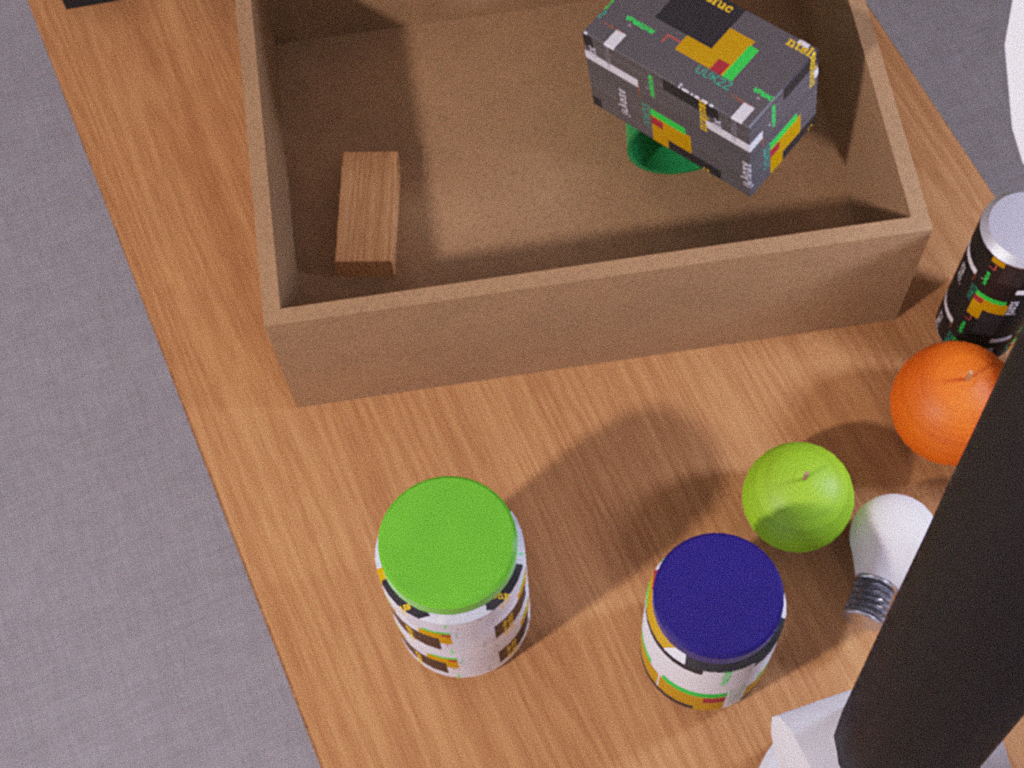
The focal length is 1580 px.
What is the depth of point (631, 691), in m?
0.953
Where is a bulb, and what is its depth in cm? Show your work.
Position in the image: (882, 555)
Edge pixels: (845, 618), (903, 495)
Size in pixels = sqrt((903 - 845)**2 + (618 - 495)**2) = 136 px
True size ~ 8.2 cm
Distance from the camera = focal length * true size / size in pixels = 1580 * 8.2 / 136 = 95.3 cm
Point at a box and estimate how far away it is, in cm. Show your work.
Position in the image: (705, 82)
Edge pixels: (600, 13), (803, 134)
Size in pixels = sqrt((803 - 600)**2 + (134 - 13)**2) = 236 px
True size ~ 14.7 cm
Distance from the camera = focal length * true size / size in pixels = 1580 * 14.7 / 236 = 98.4 cm
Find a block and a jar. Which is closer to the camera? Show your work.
Block: pixel (368, 214), depth ~ 106.6 cm
Jar: pixel (455, 575), depth ~ 83.7 cm
Comparison: 83.7 < 106.6
Closer to the camera: jar
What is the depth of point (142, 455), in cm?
186.7
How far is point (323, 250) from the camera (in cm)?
108.2
